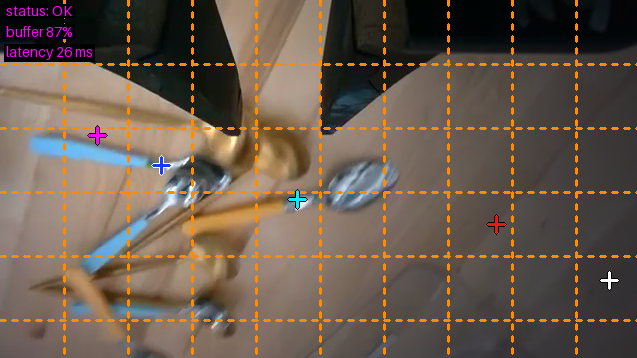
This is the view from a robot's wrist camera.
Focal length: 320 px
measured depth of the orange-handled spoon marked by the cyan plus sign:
27.5 cm.
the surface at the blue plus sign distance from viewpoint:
26.6 cm.
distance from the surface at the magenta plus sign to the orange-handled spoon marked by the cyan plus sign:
17.0 cm.
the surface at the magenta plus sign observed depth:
25.8 cm.
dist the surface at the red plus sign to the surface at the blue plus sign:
29.5 cm.
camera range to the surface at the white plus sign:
30.7 cm.
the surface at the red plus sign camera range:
28.7 cm.
